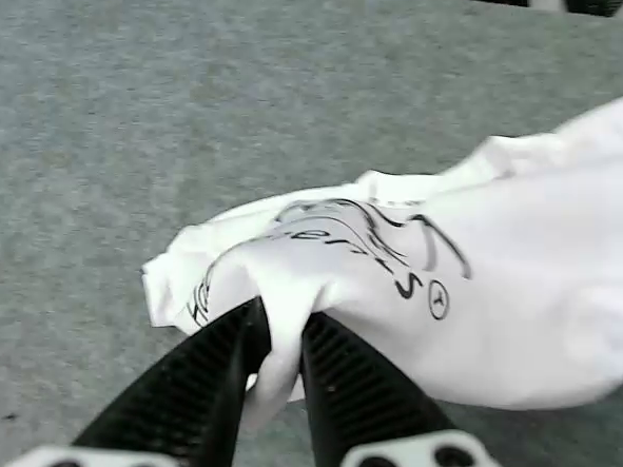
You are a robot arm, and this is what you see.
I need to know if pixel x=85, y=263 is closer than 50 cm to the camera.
Yep

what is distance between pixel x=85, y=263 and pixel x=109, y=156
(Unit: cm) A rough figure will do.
~8 cm

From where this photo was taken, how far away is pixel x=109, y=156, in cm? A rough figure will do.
~35 cm

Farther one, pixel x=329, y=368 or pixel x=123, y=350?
Pixel x=123, y=350

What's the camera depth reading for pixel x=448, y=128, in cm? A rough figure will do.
~34 cm

